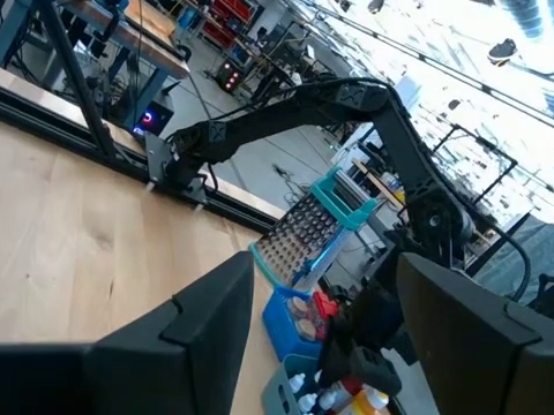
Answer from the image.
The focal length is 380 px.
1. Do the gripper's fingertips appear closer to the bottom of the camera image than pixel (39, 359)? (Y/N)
N
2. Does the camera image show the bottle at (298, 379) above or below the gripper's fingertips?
below
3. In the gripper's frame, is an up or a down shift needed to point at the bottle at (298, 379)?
down
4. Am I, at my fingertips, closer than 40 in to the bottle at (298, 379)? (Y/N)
Y
